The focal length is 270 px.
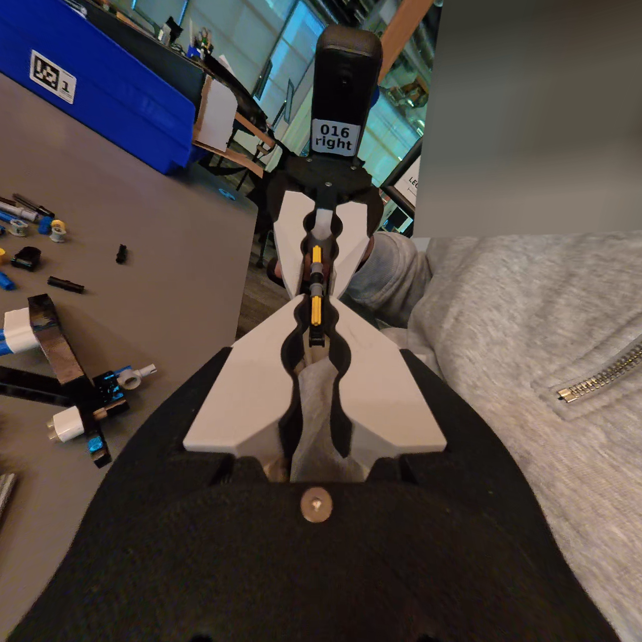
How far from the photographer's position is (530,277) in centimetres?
18.5

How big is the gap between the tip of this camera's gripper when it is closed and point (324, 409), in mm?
98

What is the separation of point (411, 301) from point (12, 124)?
0.45m

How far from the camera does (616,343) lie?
0.435ft

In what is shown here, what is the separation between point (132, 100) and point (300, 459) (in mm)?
448

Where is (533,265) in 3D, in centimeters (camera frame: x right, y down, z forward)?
(14.9, -3.9, 18.8)

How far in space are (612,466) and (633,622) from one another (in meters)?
0.05

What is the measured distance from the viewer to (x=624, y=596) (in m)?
0.08

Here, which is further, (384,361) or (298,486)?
(384,361)

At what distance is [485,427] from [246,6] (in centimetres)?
768.8

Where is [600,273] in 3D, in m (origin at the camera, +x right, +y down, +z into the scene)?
(0.160, -0.027, 0.154)

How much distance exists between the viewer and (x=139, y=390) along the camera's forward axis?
148 millimetres

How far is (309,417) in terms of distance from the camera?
0.20m

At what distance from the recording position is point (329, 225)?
0.24 meters

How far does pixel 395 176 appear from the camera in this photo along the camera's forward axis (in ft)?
2.21

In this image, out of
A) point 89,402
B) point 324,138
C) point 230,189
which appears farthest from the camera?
point 230,189

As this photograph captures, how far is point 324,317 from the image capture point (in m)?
0.13

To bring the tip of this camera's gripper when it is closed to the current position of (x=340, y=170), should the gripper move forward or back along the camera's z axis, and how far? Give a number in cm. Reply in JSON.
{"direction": "forward", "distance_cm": 8.1}

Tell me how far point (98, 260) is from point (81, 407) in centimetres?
12.9

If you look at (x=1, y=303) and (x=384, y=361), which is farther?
(x=1, y=303)

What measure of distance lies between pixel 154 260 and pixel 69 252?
0.06 metres

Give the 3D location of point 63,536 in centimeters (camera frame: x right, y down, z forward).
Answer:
(-9.1, 7.6, 9.5)

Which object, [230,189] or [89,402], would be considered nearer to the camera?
[89,402]

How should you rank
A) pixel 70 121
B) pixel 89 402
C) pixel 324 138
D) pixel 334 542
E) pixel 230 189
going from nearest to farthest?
pixel 334 542, pixel 89 402, pixel 324 138, pixel 70 121, pixel 230 189

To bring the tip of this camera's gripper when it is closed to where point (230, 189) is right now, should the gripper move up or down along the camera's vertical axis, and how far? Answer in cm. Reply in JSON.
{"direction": "up", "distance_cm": 25.8}

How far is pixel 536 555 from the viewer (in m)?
0.05

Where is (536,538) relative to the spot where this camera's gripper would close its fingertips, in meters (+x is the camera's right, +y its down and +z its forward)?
(0.040, 0.054, -0.103)
